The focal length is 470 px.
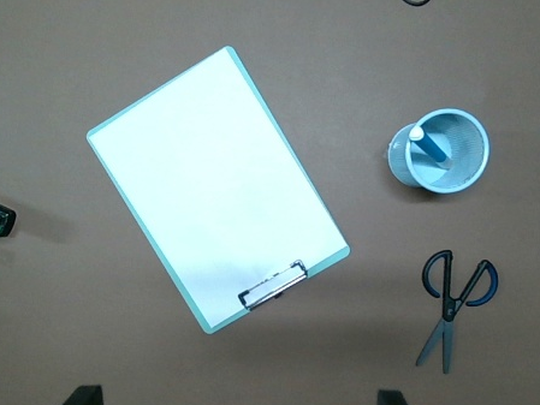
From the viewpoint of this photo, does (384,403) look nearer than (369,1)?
Yes

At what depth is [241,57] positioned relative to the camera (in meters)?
0.60

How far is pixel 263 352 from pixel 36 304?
31.5 centimetres

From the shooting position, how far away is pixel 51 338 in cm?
62.4

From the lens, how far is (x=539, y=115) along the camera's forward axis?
588 mm

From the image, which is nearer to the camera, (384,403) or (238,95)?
(384,403)

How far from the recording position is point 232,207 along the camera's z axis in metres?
0.61

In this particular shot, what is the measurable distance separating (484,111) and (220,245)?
37.7 centimetres

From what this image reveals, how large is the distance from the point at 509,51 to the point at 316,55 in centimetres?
24.0

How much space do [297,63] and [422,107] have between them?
168 millimetres

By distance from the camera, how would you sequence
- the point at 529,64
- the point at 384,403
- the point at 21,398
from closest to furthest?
the point at 384,403, the point at 529,64, the point at 21,398

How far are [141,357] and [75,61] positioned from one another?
0.40 m

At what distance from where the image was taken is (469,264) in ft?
1.95

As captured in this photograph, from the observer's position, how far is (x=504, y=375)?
0.60 m

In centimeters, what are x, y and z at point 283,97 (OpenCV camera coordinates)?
(1.7, -13.3, 60.3)

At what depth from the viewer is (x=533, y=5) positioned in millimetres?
585

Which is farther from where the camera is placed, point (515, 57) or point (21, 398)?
point (21, 398)

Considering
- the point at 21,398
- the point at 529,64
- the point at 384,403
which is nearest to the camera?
the point at 384,403

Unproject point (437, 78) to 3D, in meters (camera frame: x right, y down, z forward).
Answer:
(0.211, -0.156, 0.593)

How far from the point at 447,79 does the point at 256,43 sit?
24.6cm

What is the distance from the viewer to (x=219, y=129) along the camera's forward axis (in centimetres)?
60.5

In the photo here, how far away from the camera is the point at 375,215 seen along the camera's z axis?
60.0 cm

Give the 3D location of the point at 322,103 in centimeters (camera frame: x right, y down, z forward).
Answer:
(6.7, -12.5, 60.0)
